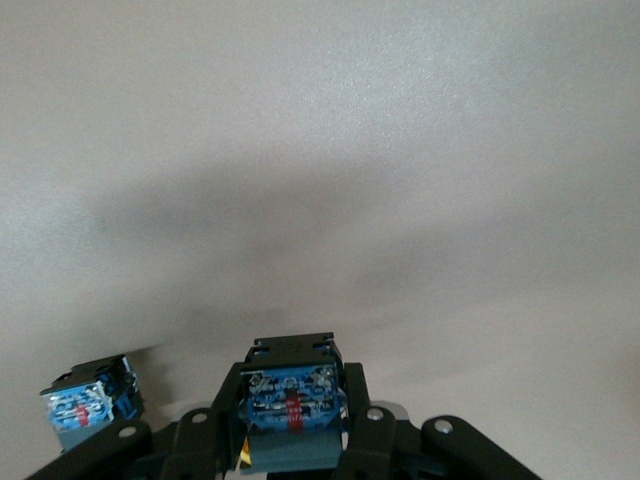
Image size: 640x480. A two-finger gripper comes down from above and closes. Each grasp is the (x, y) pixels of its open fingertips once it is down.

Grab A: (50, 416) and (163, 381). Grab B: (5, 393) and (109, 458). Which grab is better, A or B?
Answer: A

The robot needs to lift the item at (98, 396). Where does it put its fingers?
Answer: [[32, 397], [168, 378]]

